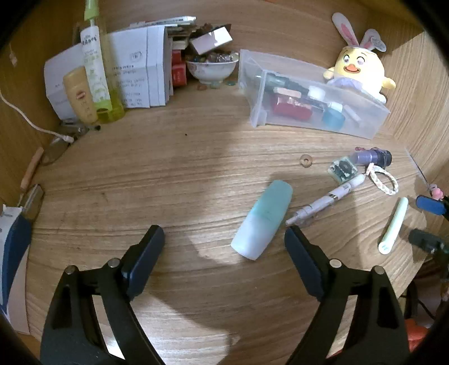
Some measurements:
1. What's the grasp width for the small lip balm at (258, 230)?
Approximately 0.024 meters.
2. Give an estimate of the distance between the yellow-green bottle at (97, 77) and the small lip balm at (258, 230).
Approximately 0.271 meters.
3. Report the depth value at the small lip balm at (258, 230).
Approximately 0.112 meters.
